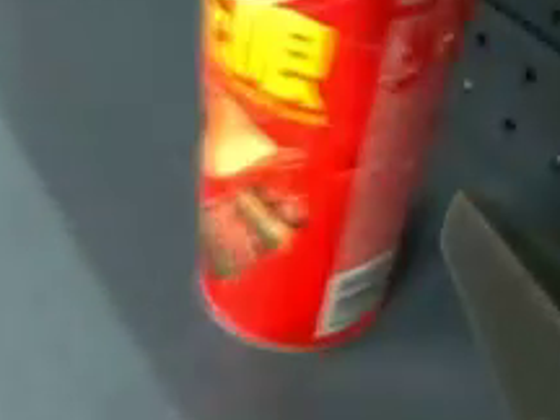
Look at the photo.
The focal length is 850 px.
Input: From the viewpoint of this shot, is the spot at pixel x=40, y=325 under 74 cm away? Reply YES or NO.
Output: YES
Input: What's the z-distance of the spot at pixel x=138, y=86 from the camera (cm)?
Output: 41.1 cm
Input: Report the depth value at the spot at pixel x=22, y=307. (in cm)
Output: 32.2 cm
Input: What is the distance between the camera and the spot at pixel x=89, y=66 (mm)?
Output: 420 mm
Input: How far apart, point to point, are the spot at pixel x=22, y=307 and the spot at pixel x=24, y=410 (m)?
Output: 0.046 m
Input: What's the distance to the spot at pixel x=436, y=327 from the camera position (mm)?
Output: 334 mm
